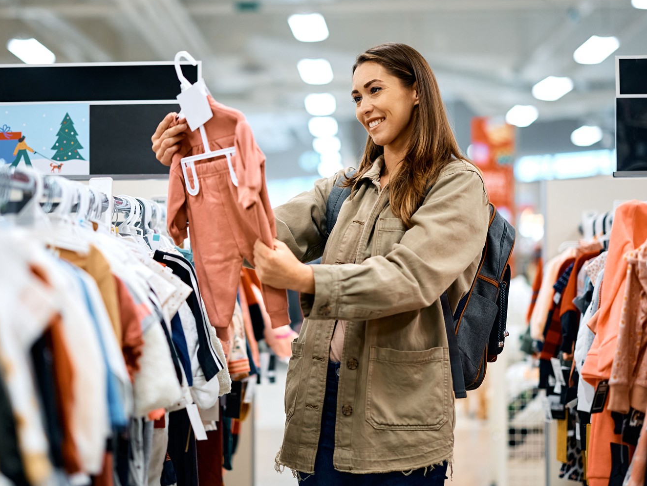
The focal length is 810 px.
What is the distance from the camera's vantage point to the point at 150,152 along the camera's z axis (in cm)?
372

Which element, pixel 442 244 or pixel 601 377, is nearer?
pixel 442 244

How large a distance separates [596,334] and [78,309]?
1.77 meters

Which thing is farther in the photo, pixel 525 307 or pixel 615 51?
pixel 615 51

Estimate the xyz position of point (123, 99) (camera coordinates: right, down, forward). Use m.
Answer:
(-0.93, -0.67, 3.74)

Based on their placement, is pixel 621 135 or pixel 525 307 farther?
pixel 525 307

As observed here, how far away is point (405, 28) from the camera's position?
10570 millimetres

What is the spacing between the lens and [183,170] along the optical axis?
2089 mm

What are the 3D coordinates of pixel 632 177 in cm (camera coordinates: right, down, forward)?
(157, -33, 415)

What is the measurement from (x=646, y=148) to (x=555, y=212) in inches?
37.9

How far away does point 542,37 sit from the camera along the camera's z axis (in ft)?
37.1

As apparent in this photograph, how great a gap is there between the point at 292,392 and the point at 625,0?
347 inches

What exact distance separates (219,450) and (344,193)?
135 centimetres

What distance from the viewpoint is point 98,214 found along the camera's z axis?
2.35 metres

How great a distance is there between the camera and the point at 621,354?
2.38 metres

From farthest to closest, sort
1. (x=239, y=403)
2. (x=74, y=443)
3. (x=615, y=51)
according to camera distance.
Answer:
(x=615, y=51) → (x=239, y=403) → (x=74, y=443)

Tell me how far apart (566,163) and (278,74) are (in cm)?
541

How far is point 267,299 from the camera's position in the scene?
2.11 m

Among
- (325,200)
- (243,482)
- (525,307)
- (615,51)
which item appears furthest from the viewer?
(615,51)

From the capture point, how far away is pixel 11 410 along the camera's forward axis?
1271 mm

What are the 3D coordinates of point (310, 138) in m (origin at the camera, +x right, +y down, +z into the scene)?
(-0.27, -2.05, 15.86)

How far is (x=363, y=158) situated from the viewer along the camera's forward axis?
7.63 feet

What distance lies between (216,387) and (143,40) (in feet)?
31.8
